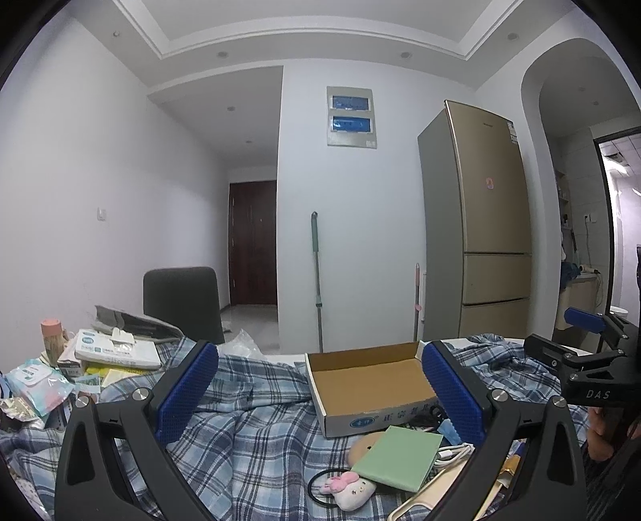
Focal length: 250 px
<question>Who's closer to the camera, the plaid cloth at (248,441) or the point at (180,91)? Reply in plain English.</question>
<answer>The plaid cloth at (248,441) is nearer.</answer>
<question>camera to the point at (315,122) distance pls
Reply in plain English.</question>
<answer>Looks like 143.2 cm.</answer>
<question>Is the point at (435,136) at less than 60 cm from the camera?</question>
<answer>no</answer>
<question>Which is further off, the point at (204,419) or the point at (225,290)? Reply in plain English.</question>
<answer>The more distant is the point at (225,290).</answer>
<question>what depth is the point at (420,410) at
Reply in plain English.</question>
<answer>It's 27.4 cm away.</answer>
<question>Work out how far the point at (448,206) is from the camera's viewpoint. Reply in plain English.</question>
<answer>Approximately 115.3 cm.</answer>
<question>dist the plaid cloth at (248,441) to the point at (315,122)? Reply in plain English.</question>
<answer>Straight line: 169.1 cm.</answer>
